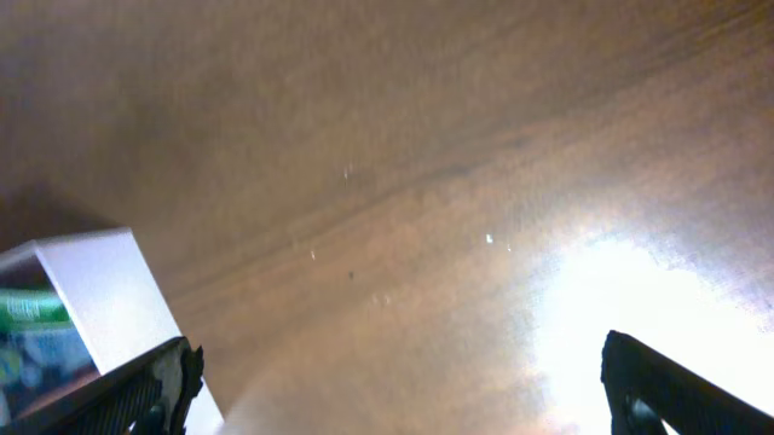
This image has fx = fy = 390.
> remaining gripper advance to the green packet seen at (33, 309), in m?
Only counting the approach direction, the green packet seen at (33, 309) is forward of the fingertip plane by 0.133 m.
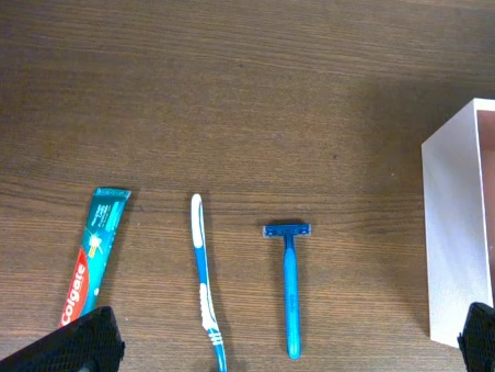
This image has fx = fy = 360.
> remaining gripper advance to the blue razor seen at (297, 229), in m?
Only counting the approach direction, the blue razor seen at (297, 229) is forward of the fingertip plane by 0.205 m.
